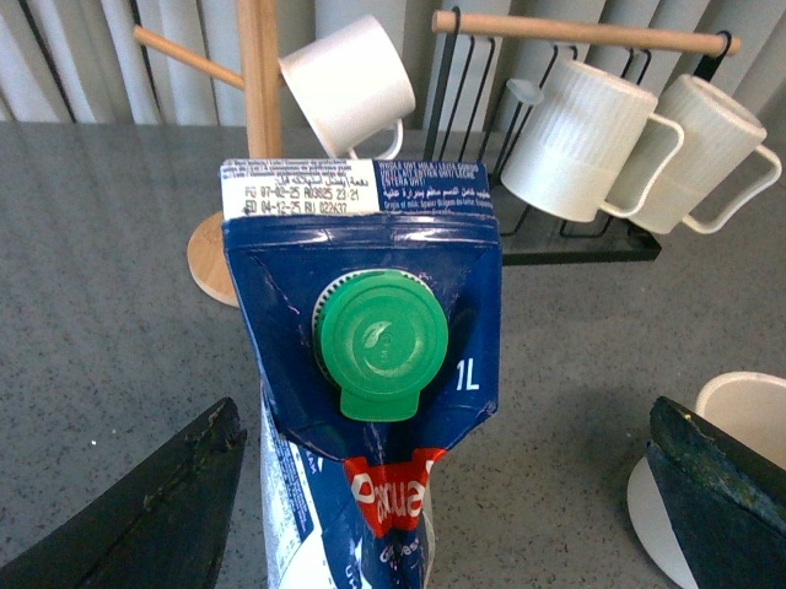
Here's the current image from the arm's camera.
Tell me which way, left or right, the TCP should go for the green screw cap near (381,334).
left
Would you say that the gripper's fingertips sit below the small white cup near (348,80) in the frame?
yep
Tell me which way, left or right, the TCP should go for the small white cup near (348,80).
left
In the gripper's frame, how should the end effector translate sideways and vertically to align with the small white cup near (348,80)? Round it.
left 0.04 m; up 0.04 m
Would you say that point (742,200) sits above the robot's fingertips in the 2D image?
yep
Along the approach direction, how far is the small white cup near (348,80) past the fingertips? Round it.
0.24 m
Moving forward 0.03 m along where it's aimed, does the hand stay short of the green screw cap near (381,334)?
nope
